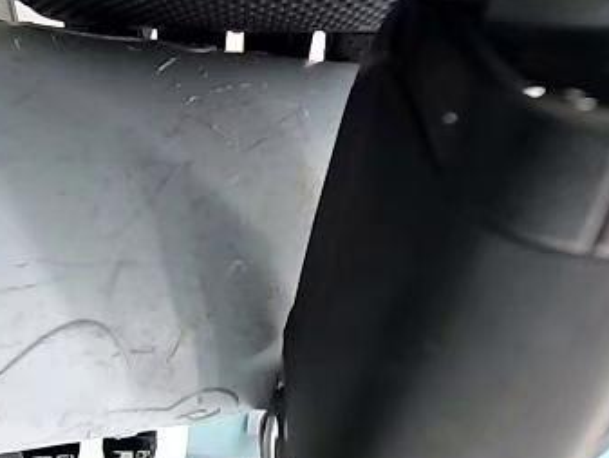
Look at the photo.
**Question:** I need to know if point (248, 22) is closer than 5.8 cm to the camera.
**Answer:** No.

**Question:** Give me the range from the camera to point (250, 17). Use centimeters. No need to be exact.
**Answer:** Approximately 8 cm.

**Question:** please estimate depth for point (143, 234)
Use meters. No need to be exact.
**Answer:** Approximately 0.07 m.

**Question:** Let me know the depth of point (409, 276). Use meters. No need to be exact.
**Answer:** Approximately 0.05 m.

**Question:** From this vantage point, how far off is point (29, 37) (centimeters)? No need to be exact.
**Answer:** Approximately 7 cm.

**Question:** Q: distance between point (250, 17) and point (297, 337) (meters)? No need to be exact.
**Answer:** Approximately 0.05 m.

